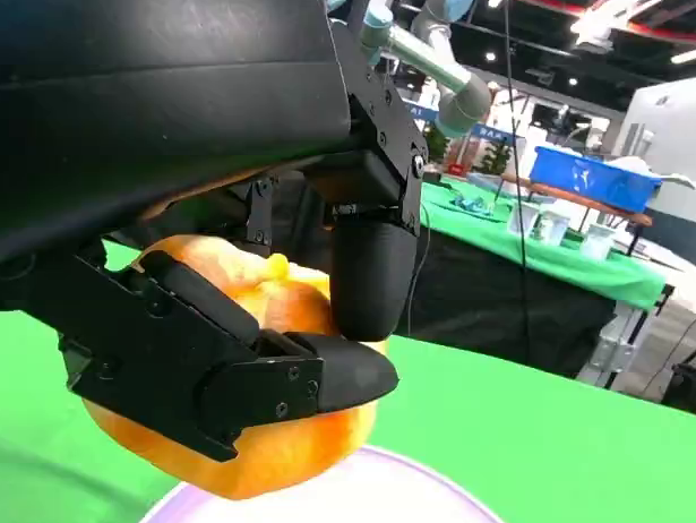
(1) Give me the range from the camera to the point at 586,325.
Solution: 32.7 in
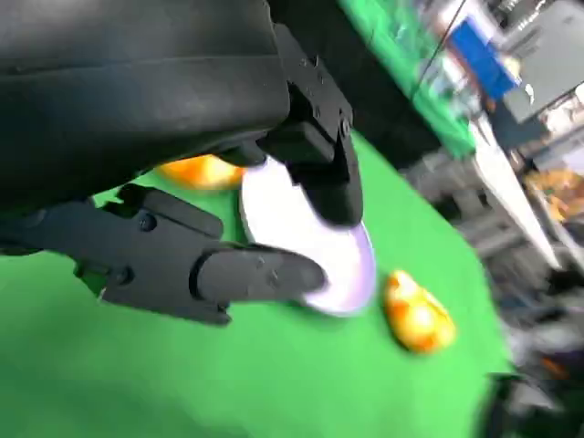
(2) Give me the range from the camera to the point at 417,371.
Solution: 16.9 in
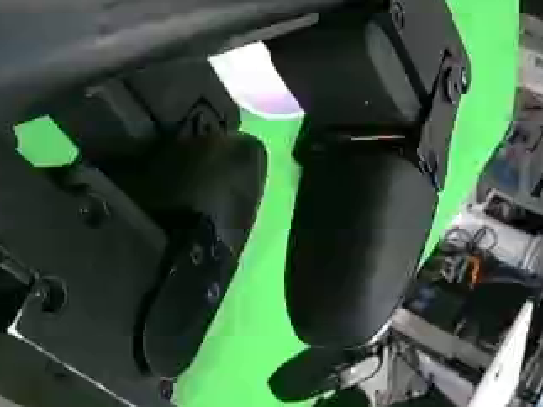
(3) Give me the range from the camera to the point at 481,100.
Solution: 29.8 in
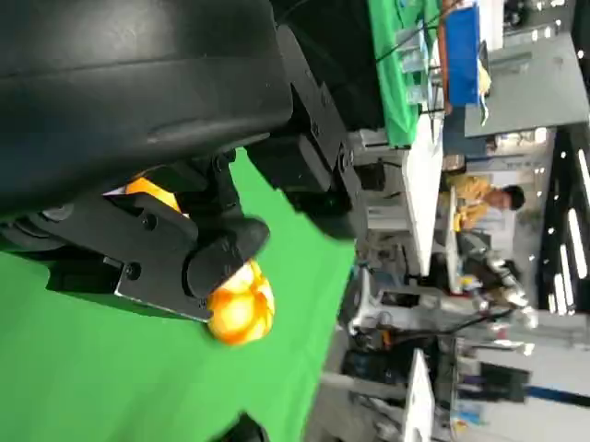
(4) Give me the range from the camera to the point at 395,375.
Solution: 93.3 in
